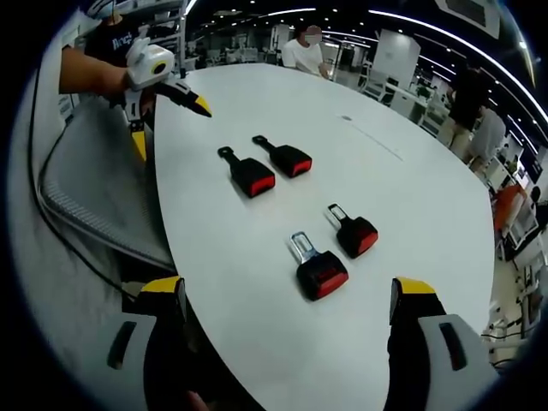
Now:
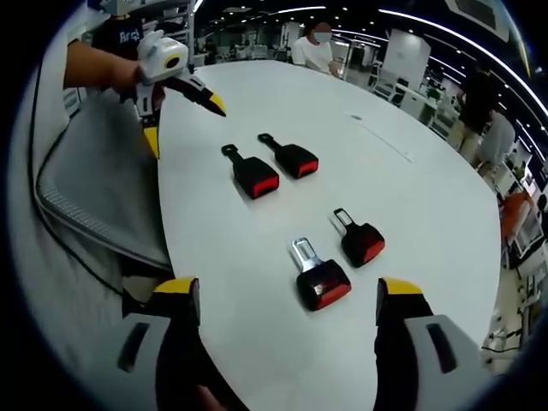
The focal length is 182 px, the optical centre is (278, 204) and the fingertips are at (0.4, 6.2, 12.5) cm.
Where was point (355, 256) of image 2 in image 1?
[351, 247]
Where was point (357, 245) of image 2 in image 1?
[352, 237]
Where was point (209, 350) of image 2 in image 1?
[214, 344]
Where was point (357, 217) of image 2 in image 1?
[350, 211]
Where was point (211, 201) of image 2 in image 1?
[209, 201]
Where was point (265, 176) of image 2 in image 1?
[262, 176]
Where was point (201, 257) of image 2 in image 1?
[200, 254]
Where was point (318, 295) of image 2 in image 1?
[318, 284]
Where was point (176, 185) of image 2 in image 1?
[174, 186]
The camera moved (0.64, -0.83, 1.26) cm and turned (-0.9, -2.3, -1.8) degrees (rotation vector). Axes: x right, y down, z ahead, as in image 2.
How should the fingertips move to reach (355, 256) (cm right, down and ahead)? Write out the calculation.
Same point in image 1: (351, 247)
Lens distortion: small
With the camera's turn undone = (351, 247) rotated by (0.9, 2.3, 1.8) degrees = (358, 247)
Disparity in y = 247 - 256 = -9 px, too small to triangulate
Estimated depth ≈ 21.7 cm
Right of the camera ≈ 10.1 cm
Down from the camera ≈ 6.8 cm
Offset = (right, down, depth) - fingertips = (10.1, 6.8, 21.7) - (0.4, 6.2, 12.5) = (9.7, 0.6, 9.2) cm
Between the fingers? no
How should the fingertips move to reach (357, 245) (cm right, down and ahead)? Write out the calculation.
Same point in image 1: (352, 237)
Lens distortion: small
With the camera's turn undone = (352, 237) rotated by (0.9, 2.3, 1.8) degrees = (359, 237)
Disparity in y = 237 - 245 = -8 px, too small to triangulate
Estimated depth ≈ 21.7 cm
Right of the camera ≈ 10.3 cm
Down from the camera ≈ 5.3 cm
Offset = (right, down, depth) - fingertips = (10.3, 5.3, 21.7) - (0.4, 6.2, 12.5) = (9.9, -0.9, 9.2) cm
Between the fingers? no
